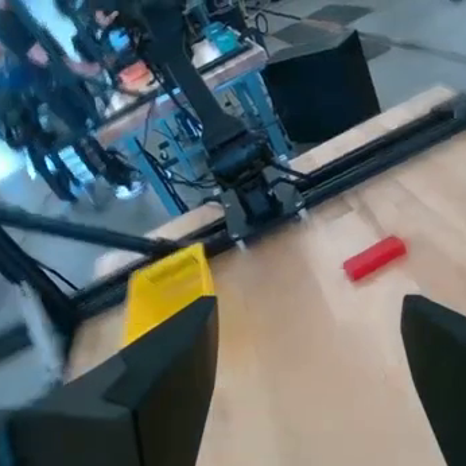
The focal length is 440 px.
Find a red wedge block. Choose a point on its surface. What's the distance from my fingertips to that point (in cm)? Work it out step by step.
Where the fingertips would meet: at (318, 315), depth ≈ 10.9 cm
Red wedge block: at (388, 249), depth ≈ 51.1 cm
Forward = object depth - fingertip depth = 51.1 - 10.9 = 40.2 cm
Right of the fingertips ≈ 12.1 cm
Down from the fingertips ≈ -0.8 cm
Total distance = sqrt(forward^2 + right^2 + down^2) = sqrt(40.2^2 + 12.1^2 + (-0.8)^2) = 42.0 cm
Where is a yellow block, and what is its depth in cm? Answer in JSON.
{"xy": [169, 283], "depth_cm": 62.7}
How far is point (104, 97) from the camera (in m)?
1.951
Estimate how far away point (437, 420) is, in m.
0.090
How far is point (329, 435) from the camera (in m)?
0.379
